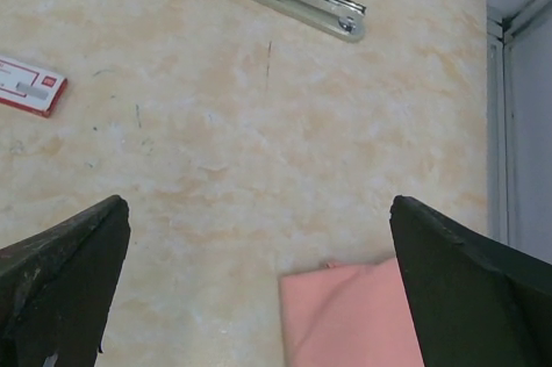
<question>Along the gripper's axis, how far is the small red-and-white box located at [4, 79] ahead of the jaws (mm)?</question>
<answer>about 205 millimetres</answer>
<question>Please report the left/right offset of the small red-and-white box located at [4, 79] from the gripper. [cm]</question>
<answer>left: 22 centimetres</answer>
